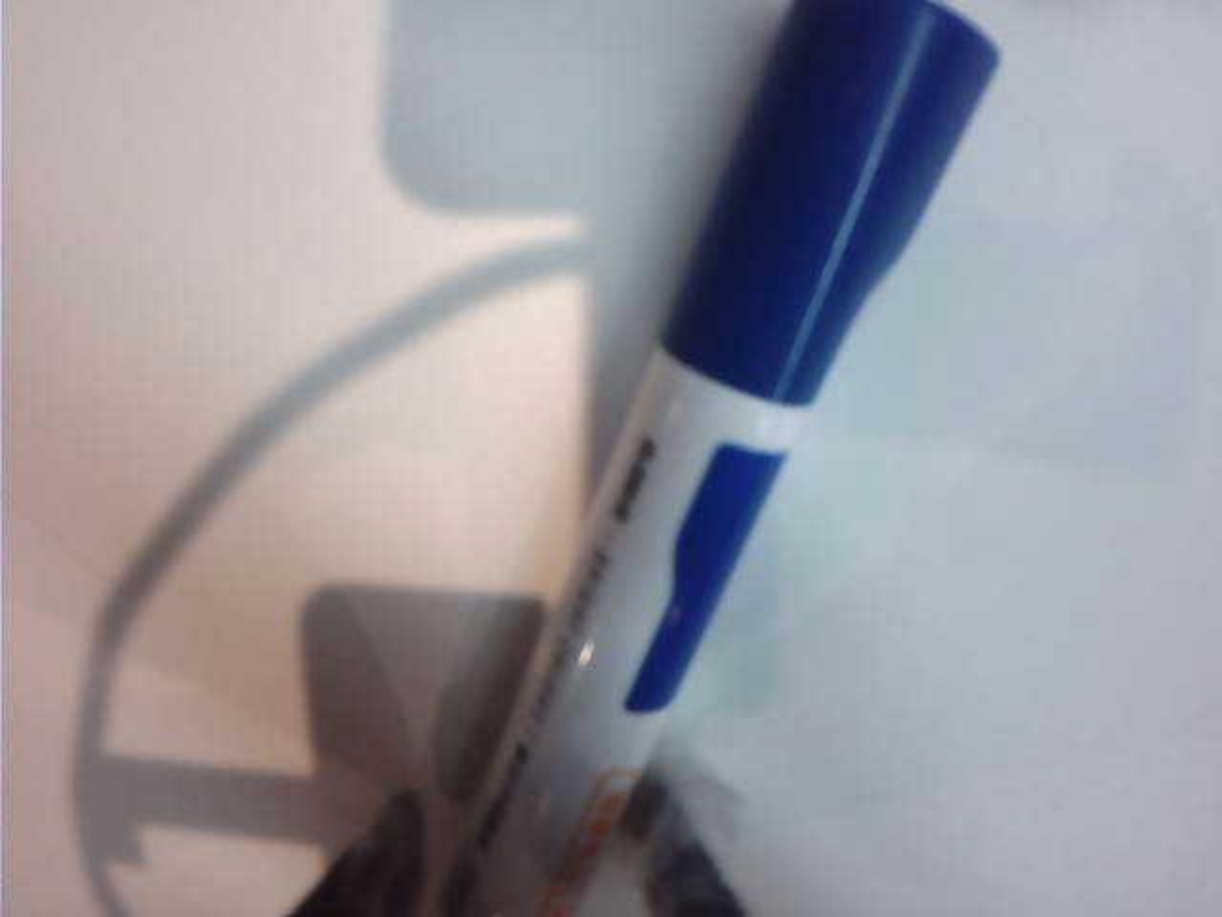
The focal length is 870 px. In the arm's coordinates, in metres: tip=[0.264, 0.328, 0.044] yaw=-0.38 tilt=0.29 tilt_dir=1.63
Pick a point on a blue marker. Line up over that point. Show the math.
Blue marker: at (871, 86)
Where the gripper would land: (540, 793)
Error right in the image ≈ 0.028 m
Error up in the image ≈ 0.070 m
Image right, in the arm's axes = (cos(yaw), sin(yaw)) = (cos(-0.38), sin(-0.38)) = (0.929, -0.371)
Image up, in the arm's axes = (-sin(yaw), cos(yaw)) = (0.371, 0.929)
Move = error right × image right + error up × image up = 0.028 × (0.929, -0.371) + 0.070 × (0.371, 0.929) = (0.052, 0.055) m
New position = tip + move = (0.264, 0.328) + (0.052, 0.055) = (0.316, 0.383) m
Distance to move = √(0.052² + 0.055²) = 0.076 m
Lined up to begin with (within 0.02 m)? 0.076 ≥ 0.02, so no
